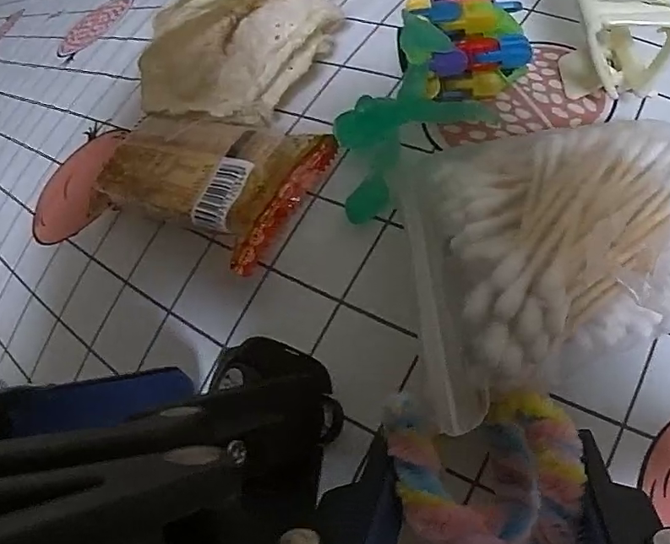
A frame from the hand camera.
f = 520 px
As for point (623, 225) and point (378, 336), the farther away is point (378, 336).
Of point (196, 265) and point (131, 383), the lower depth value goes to point (131, 383).
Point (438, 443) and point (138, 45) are 285 millimeters apart.
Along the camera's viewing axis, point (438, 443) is 129 millimeters out.
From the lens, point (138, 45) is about 285 millimeters away.
